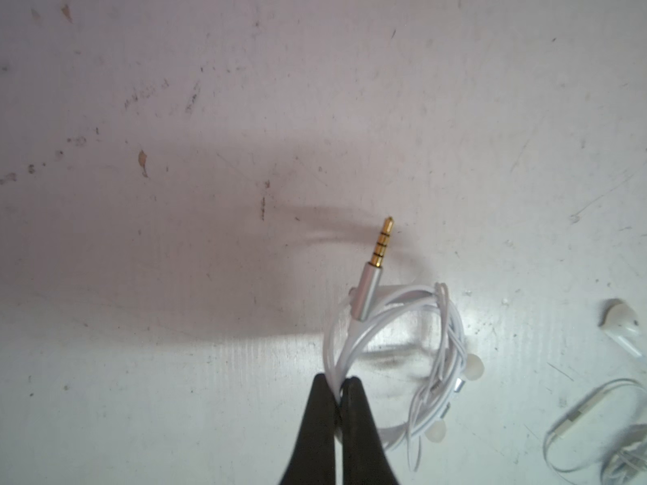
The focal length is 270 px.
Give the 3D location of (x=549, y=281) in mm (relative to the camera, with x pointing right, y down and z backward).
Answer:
(123, 20, -137)

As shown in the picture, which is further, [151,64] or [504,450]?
[504,450]

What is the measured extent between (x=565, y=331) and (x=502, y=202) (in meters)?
0.080

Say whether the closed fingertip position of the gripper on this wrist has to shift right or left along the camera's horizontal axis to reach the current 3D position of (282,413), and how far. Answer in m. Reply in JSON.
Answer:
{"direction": "left", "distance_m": 0.030}

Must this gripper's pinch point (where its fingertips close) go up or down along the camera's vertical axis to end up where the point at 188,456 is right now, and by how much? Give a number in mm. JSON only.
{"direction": "down", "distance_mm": 56}

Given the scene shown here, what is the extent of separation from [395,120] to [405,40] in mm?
34

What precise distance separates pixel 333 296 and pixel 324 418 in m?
0.068

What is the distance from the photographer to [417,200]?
0.131 meters

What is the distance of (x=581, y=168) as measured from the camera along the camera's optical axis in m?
0.129

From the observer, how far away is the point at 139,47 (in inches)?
4.89

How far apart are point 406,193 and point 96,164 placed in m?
0.143

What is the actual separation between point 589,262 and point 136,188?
9.20 inches

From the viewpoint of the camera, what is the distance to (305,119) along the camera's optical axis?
127mm

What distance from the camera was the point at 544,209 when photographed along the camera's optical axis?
13.2 centimetres

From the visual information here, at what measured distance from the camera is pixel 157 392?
0.478ft

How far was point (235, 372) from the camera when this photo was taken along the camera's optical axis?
0.473 feet

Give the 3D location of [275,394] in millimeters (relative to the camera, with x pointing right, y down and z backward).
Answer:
(-24, 75, -146)

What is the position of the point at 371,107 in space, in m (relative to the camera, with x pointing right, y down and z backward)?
(0.023, -0.060, -0.126)

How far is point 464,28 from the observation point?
0.121 metres

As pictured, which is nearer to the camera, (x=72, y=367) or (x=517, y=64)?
(x=517, y=64)

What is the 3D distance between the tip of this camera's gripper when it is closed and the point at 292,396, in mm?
62

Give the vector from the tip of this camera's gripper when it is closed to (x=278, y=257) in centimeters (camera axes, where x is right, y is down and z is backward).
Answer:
(-3.0, -4.2, -4.1)

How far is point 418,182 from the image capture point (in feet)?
0.428

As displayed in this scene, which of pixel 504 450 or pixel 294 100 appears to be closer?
pixel 294 100

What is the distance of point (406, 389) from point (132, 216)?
0.523 feet
